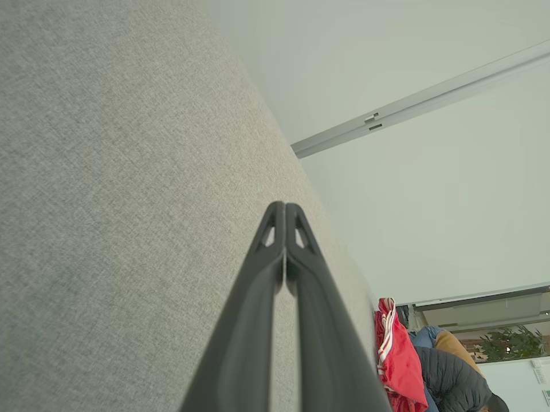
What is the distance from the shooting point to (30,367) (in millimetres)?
109

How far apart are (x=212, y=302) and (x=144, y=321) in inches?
1.95

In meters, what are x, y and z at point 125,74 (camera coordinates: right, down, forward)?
(-0.096, -0.085, 0.174)

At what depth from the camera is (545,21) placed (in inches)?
20.82

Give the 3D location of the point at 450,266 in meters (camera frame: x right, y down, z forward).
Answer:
(0.666, 0.230, 1.062)

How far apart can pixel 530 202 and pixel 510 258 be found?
26.5 cm

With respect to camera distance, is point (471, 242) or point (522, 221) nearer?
point (522, 221)

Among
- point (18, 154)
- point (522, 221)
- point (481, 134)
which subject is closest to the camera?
point (18, 154)

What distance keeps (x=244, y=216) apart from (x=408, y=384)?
477mm

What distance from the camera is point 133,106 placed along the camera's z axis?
0.174 m

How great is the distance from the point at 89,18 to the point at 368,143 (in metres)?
0.724

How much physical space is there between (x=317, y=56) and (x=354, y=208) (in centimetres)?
50.0

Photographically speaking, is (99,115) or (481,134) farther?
(481,134)

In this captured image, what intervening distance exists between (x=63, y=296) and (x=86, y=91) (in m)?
0.108

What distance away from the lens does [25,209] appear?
0.383 feet

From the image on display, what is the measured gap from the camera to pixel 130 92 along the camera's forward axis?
175mm

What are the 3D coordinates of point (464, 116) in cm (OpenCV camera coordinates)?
(48.1, -22.8, 69.2)

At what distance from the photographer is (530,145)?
71.4 centimetres

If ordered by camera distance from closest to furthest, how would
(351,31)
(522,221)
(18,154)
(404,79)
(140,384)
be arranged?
(18,154), (140,384), (351,31), (404,79), (522,221)

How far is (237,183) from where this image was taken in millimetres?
252

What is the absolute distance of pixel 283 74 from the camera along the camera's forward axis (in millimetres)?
670

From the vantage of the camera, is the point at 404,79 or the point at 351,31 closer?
the point at 351,31

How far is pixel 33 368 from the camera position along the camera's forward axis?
11.0 centimetres
